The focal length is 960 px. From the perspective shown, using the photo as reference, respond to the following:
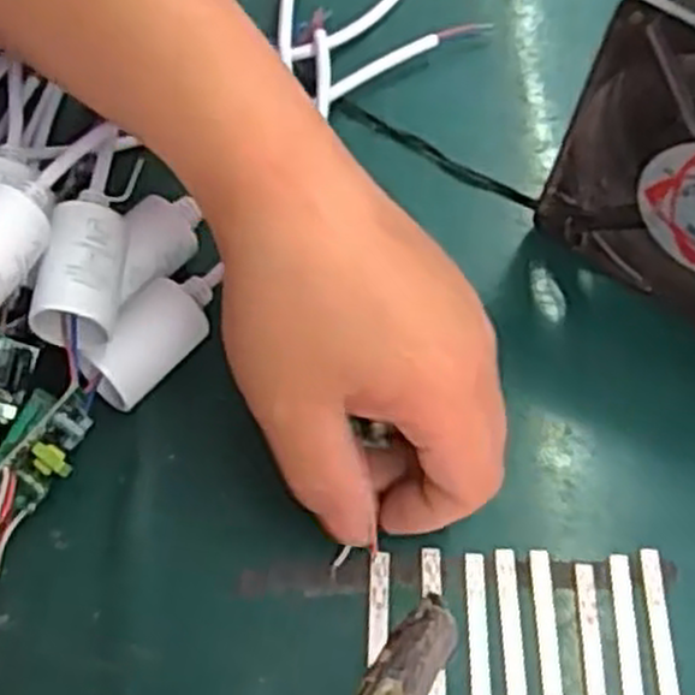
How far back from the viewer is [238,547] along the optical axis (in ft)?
1.060

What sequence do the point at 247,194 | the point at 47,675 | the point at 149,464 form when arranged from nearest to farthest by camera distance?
the point at 247,194
the point at 47,675
the point at 149,464

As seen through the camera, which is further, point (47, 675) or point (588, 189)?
point (588, 189)

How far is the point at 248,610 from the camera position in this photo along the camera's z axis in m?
0.313

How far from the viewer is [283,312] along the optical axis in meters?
0.273

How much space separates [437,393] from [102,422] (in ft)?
0.433

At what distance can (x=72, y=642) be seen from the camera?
304mm

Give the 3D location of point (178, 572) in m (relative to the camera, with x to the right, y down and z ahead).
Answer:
(-0.057, 0.076, 0.317)

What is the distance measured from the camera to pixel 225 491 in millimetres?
332

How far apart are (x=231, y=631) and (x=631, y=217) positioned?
0.201m

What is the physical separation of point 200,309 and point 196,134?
8.2 cm

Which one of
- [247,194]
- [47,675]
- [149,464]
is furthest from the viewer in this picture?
[149,464]

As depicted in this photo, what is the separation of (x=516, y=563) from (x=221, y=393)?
0.390 ft

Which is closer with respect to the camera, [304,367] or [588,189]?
[304,367]

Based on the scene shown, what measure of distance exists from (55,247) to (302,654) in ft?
0.505

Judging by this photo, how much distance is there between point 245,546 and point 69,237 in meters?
0.119

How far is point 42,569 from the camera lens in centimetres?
31.5

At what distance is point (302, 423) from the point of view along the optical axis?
28.1cm

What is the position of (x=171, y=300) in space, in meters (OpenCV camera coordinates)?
(-0.063, -0.017, 0.337)

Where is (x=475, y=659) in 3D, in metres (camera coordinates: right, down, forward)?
(0.042, 0.102, 0.311)

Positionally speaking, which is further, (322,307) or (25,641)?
(25,641)

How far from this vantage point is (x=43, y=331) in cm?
30.9

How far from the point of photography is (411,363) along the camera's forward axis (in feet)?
0.888
